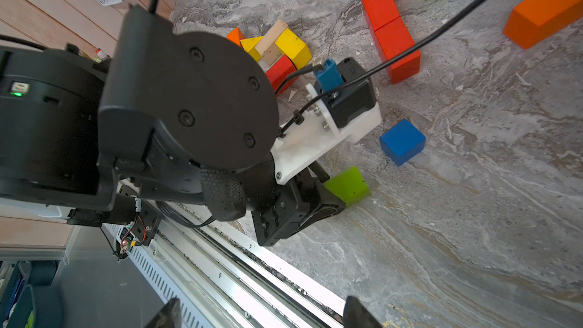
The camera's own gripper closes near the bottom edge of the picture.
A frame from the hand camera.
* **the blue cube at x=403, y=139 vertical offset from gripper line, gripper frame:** Up 0.027 meters.
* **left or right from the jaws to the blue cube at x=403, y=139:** Right.
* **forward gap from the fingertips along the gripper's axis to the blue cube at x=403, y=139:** 0.159 meters.
